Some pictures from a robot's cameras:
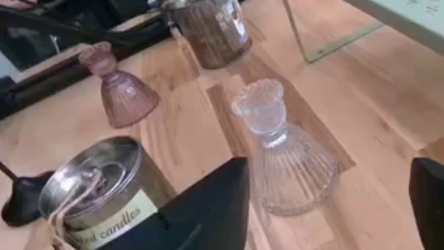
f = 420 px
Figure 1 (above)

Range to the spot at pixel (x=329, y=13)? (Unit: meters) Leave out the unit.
0.550
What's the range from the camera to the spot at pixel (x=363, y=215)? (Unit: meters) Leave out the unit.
0.296
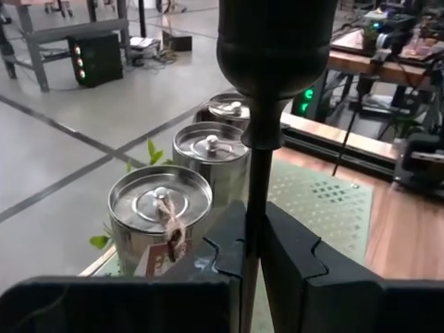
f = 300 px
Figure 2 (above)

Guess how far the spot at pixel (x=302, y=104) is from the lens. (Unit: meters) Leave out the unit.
2.003
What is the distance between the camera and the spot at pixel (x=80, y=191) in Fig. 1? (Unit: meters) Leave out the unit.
0.306
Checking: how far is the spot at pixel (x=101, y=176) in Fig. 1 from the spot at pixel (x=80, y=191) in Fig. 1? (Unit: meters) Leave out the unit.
0.017
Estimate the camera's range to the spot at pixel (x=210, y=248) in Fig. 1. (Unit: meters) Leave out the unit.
0.074
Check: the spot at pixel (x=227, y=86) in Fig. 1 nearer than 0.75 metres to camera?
Yes.
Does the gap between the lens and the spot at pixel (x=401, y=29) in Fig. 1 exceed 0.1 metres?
Yes.
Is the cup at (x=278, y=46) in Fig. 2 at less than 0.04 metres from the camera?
No.
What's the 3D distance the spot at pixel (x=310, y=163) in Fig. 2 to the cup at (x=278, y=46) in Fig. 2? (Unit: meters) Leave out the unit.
0.632
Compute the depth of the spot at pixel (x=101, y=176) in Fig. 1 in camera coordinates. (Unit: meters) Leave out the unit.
0.314
